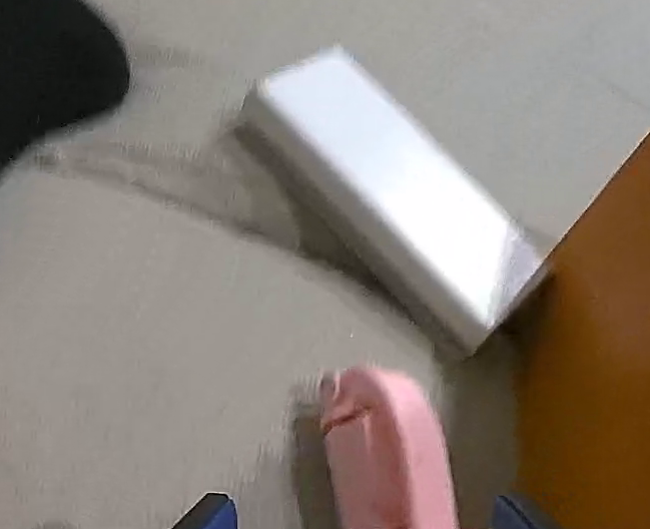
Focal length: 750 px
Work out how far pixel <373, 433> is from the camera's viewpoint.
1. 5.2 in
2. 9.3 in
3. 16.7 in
2
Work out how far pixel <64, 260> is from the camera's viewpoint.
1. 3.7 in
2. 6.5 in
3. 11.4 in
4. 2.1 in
3
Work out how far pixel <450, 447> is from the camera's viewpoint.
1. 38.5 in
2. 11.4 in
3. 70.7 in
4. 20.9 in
2
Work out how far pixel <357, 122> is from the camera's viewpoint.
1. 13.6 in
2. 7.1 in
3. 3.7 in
1
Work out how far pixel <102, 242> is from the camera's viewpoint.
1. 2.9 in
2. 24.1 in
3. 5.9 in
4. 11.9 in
4
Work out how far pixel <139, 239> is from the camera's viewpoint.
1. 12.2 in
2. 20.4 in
1
